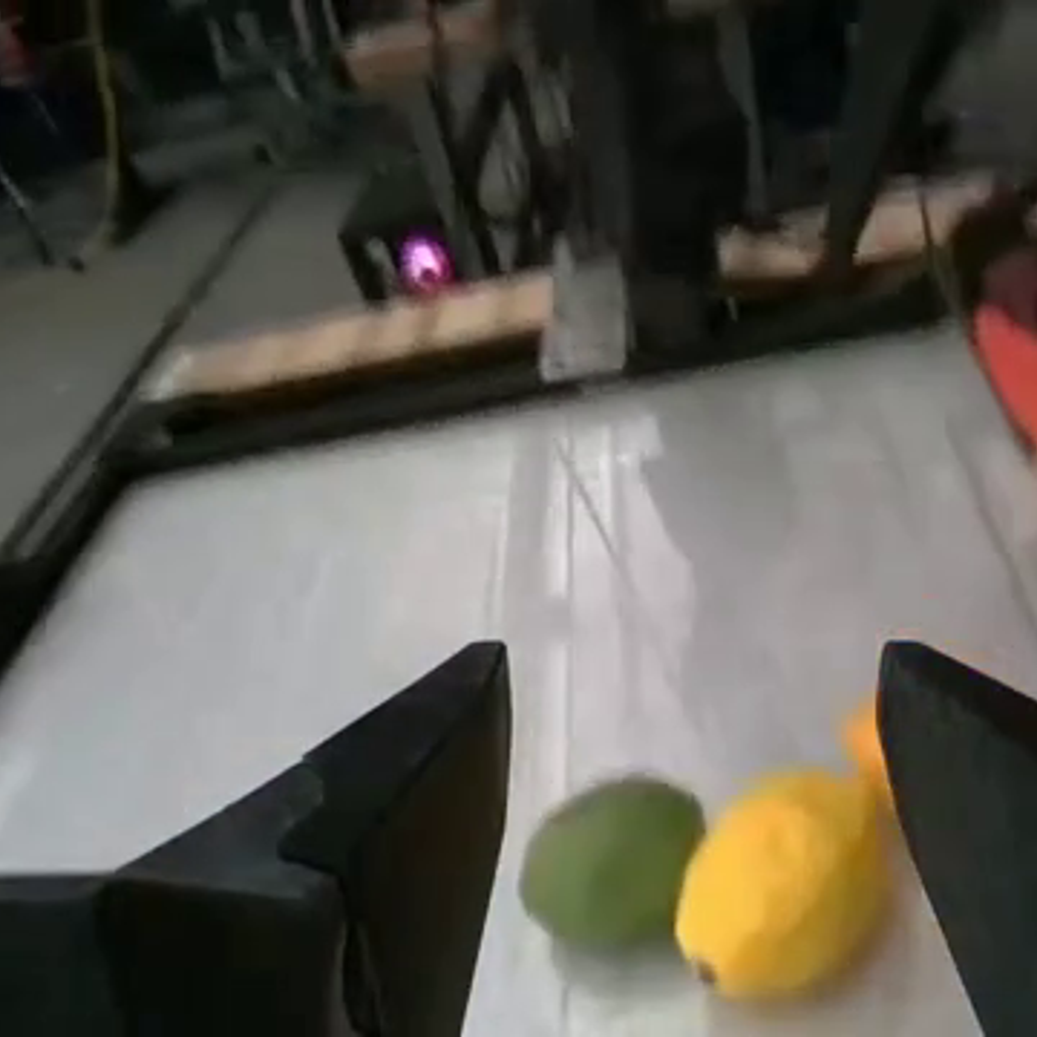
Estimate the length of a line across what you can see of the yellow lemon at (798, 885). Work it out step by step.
Real size: about 5.5 cm
Opposite edges: (684, 885), (888, 885)
Size in the image = 888 - 684 = 204 px
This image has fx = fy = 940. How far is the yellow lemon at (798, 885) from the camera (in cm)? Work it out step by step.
Depth = focal length * real size / size in the image = 940 * 5.5 / 204 = 25.3 cm
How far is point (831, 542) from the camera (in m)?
0.402
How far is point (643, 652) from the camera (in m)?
0.378
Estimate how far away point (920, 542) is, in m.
0.389
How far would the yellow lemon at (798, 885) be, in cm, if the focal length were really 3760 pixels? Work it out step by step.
Depth = focal length * real size / size in the image = 3760 * 5.5 / 204 = 101.4 cm
